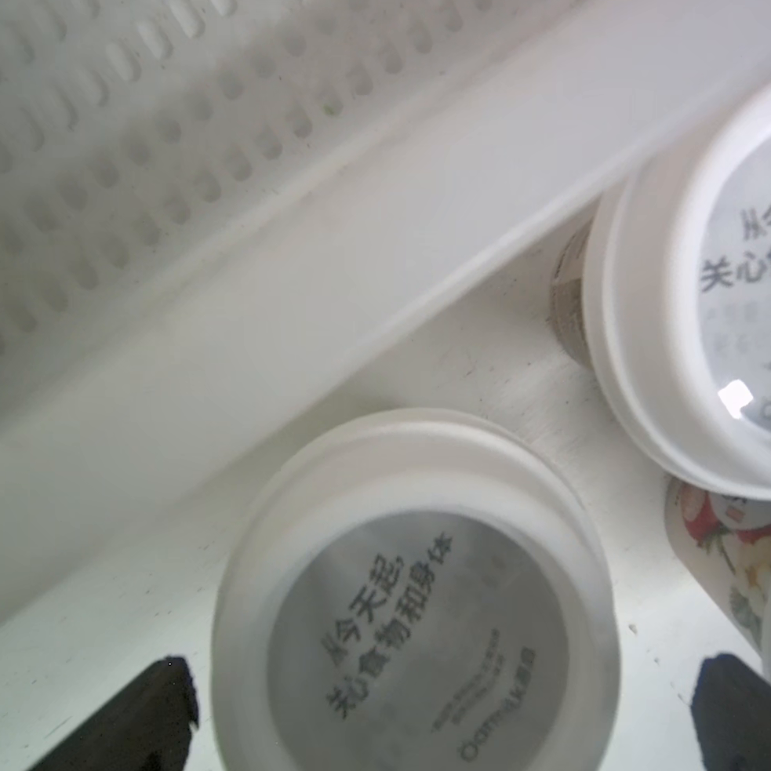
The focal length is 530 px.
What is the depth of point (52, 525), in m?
0.048
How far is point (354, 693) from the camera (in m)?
0.094
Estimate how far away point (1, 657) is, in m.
0.151
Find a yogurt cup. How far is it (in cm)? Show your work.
Location: (417, 639)
Endpoints: (212, 634), (616, 634)
Apparent span = 616 - 212 = 404 px
Real span: about 6.6 cm
Depth = focal length * real span / apparent span = 530 * 6.6 / 404 = 8.7 cm
